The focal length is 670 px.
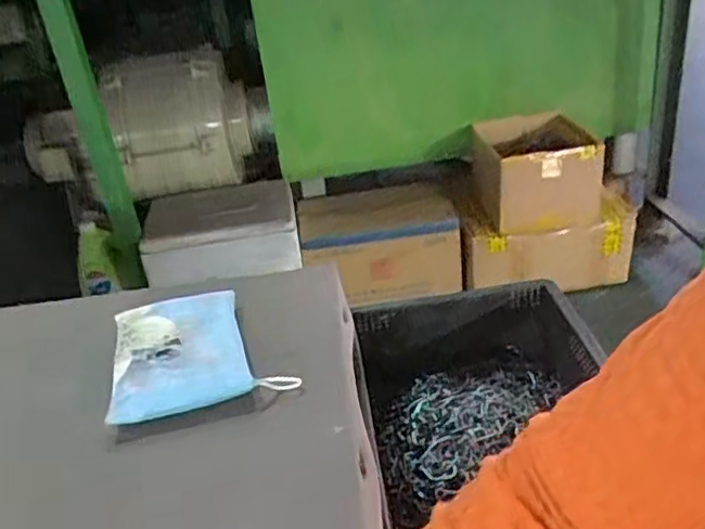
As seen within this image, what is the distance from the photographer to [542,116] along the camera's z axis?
2.348 meters

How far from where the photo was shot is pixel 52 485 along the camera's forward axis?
53.2cm

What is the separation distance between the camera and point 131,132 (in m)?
2.164

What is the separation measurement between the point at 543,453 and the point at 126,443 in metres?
0.357

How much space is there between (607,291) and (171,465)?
1.770 m

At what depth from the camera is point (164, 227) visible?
7.150 feet

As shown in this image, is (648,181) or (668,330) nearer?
(668,330)

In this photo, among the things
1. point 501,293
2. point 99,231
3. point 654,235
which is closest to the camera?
point 501,293

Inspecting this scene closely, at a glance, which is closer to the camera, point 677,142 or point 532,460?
point 532,460

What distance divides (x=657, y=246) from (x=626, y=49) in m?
0.683

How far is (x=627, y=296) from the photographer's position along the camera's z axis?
2.144 meters

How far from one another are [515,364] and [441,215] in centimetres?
135.7

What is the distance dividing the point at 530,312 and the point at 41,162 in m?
1.618

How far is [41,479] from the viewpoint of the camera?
0.529 m

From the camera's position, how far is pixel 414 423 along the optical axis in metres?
0.670

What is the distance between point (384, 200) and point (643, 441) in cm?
173.9

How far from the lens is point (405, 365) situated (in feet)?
2.686

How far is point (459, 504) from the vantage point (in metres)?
0.331

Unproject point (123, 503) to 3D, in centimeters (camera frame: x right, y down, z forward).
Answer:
(-18.1, 18.9, 53.3)

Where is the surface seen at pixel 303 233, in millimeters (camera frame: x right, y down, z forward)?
(-135, -84, 1841)

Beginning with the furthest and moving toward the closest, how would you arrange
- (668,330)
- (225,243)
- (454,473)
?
(225,243) > (454,473) > (668,330)

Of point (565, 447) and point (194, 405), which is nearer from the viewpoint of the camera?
point (565, 447)

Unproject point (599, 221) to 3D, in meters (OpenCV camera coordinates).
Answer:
(0.734, -0.127, 2.004)
